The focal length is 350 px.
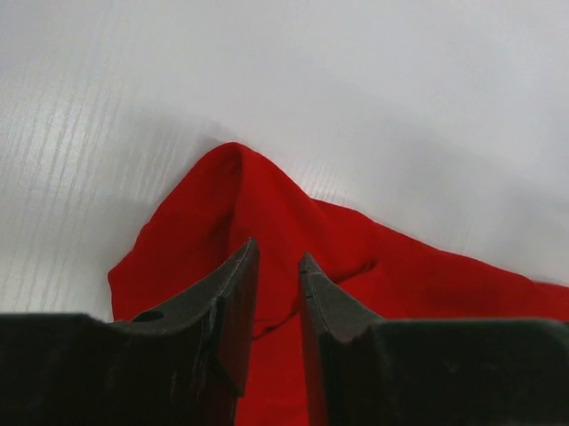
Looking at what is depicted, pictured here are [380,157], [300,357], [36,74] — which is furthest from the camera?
[380,157]

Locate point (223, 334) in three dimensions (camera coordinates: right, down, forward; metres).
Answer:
(-0.017, 0.032, 0.096)

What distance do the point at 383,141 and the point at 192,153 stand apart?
12.0 centimetres

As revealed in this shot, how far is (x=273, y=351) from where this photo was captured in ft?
0.63

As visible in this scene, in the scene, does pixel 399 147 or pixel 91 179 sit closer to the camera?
pixel 91 179

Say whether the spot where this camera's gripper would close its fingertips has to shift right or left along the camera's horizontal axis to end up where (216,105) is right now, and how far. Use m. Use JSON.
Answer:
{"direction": "left", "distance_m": 0.030}

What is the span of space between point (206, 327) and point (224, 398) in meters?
0.04

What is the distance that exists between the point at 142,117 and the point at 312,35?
0.343ft

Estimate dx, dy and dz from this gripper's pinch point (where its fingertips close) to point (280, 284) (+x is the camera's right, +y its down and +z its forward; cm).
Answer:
(0.3, 1.7, 3.7)

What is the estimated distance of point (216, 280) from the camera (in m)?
0.11

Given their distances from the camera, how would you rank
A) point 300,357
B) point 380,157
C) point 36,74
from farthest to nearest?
point 380,157, point 300,357, point 36,74

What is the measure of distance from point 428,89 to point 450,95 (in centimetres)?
2.1

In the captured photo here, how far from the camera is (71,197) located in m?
0.16

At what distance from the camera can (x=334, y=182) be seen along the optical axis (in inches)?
8.38

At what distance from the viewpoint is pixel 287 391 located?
7.78 inches

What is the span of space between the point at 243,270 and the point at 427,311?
0.564 feet

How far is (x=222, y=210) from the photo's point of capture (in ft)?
0.57

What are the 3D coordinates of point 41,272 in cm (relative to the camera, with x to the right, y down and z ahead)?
(-11.3, 2.5, 15.9)

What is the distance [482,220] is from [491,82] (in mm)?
103

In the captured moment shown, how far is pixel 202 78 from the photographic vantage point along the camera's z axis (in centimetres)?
17.6

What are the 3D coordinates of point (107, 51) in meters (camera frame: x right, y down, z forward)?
(-0.083, -0.076, 0.158)

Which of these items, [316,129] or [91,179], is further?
[316,129]

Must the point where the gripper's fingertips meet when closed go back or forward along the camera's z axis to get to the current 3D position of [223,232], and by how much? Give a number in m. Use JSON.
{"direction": "forward", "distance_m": 0.028}

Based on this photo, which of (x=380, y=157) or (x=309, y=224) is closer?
(x=309, y=224)

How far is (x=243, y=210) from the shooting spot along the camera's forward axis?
17.4 centimetres

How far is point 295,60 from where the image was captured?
19.4 cm

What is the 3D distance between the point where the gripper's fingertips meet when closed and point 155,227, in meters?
0.06
